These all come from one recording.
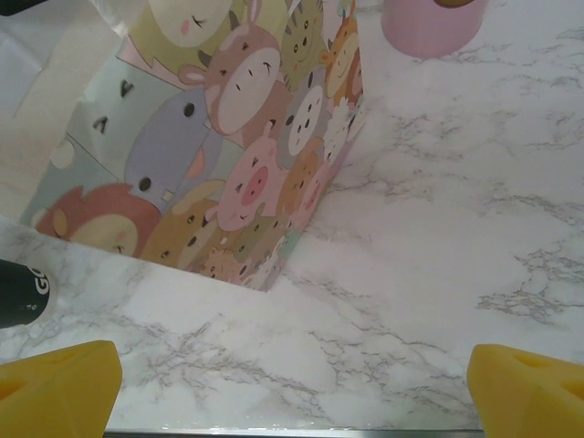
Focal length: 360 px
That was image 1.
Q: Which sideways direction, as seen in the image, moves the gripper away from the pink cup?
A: left
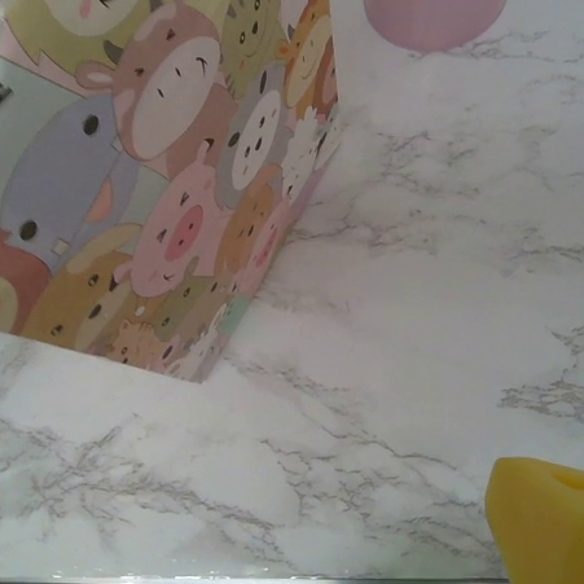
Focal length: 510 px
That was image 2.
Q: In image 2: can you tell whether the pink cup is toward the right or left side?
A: right
